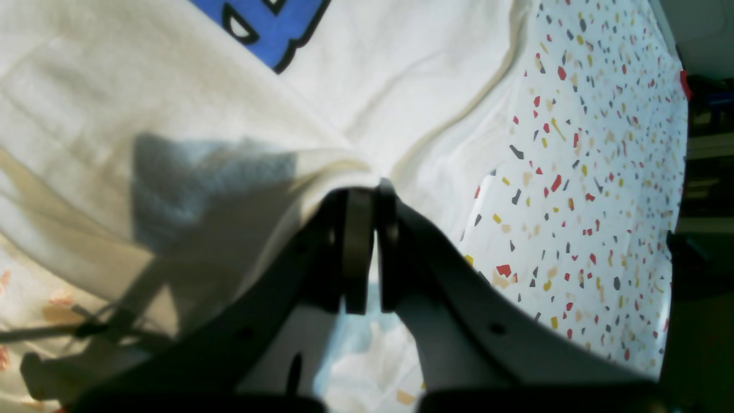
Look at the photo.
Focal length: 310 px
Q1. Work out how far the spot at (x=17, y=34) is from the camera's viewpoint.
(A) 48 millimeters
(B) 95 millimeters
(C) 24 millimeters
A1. B

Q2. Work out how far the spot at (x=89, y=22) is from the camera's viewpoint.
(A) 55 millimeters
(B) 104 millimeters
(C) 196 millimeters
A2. B

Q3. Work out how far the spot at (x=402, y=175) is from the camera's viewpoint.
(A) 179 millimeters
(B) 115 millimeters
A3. A

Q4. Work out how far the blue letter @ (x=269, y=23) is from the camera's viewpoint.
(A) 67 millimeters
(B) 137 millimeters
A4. B

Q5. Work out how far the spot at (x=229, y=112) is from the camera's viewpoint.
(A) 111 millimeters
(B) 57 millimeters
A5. A

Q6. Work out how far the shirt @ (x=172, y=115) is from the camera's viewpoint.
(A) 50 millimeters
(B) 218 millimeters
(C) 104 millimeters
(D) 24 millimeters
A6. C

